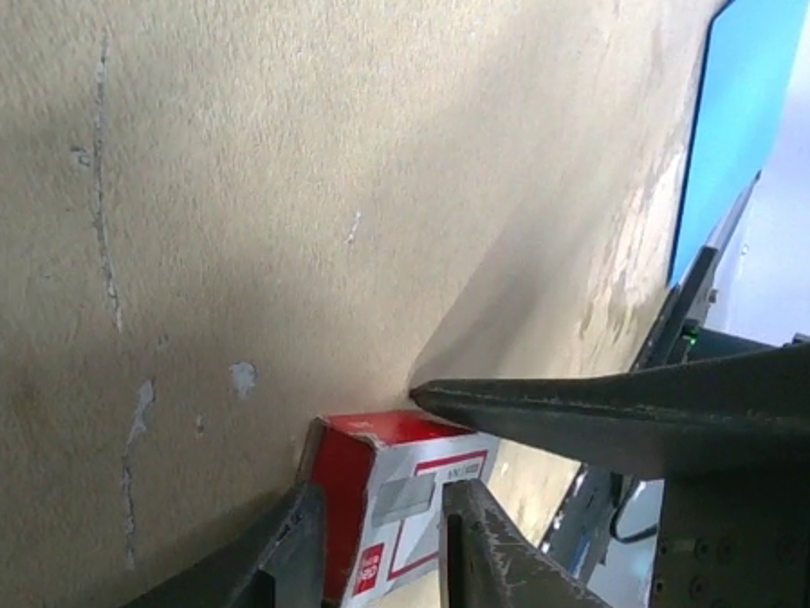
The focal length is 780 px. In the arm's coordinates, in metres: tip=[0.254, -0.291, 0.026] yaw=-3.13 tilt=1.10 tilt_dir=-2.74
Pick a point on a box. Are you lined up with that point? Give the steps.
Box: at (381, 457)
Going straight down, the gripper lands at: (364, 487)
Gap right in the image: about 0.005 m
Gap up in the image: about 0.004 m
Image right, in the arm's axes = (cos(yaw), sin(yaw)) = (cos(-3.13), sin(-3.13)) = (-1.000, -0.012)
Image up, in the arm's axes = (-sin(yaw), cos(yaw)) = (0.012, -1.000)
Move = gap right * image right + gap up * image up = 0.005 * (-1.000, -0.012) + 0.004 * (0.012, -1.000) = (-0.005, -0.004) m
Goal = tip + move = (0.254, -0.291) + (-0.005, -0.004) = (0.249, -0.295) m
Length of the move = sqrt((-0.005)^2 + (-0.004)^2) = 0.006 m
Lined up (within 0.02 m)? 0.006 < 0.02, so yes
